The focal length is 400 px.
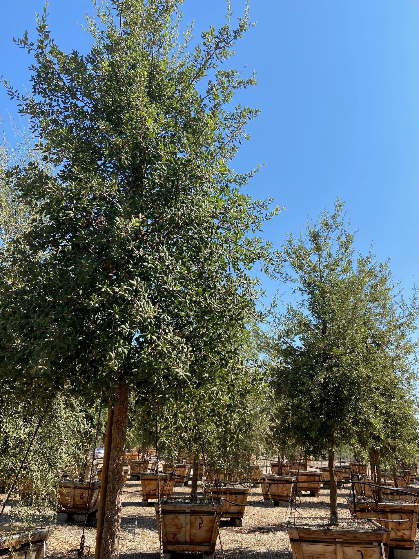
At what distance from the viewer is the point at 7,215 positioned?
412 inches

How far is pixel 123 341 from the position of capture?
4734 millimetres

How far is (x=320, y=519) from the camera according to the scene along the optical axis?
30.7 ft

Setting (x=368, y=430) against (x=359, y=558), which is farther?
(x=368, y=430)

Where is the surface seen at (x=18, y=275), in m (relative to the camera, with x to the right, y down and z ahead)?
(-2.75, -0.05, 5.78)

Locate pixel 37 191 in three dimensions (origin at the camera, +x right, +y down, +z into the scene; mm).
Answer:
(-2395, -1226, 5574)

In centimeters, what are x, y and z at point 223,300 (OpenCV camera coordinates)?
(20, 32, 597)

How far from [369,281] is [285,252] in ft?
24.4

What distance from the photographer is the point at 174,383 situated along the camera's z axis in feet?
17.7

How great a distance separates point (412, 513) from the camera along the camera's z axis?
35.2 ft

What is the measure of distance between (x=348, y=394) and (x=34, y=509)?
7165 millimetres

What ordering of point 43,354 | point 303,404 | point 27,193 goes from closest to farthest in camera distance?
point 43,354 < point 27,193 < point 303,404

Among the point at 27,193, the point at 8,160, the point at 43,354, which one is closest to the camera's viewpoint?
the point at 43,354

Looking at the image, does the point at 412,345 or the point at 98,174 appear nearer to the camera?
the point at 98,174

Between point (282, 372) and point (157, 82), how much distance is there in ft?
24.3

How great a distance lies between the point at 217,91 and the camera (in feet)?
23.3

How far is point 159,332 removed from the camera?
16.7 feet

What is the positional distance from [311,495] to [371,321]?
1576 cm

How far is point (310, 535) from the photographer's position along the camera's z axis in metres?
7.48

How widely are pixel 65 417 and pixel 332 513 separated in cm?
663

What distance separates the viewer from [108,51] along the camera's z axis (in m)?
7.04

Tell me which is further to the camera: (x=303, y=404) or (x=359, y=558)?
(x=303, y=404)

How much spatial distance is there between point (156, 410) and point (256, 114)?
5.24m
